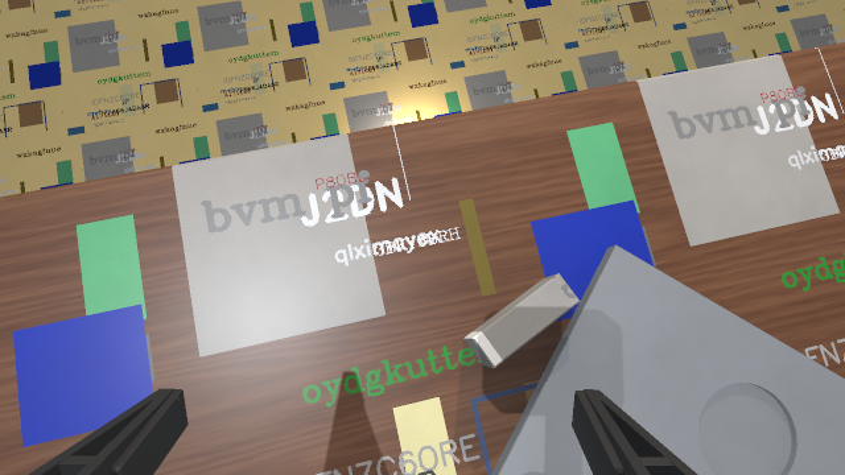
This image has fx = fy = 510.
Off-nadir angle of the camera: 12°
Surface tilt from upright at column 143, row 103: 90°
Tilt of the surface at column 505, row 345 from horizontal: 0°
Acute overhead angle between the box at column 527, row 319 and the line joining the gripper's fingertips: 36°
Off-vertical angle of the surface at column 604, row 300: 90°
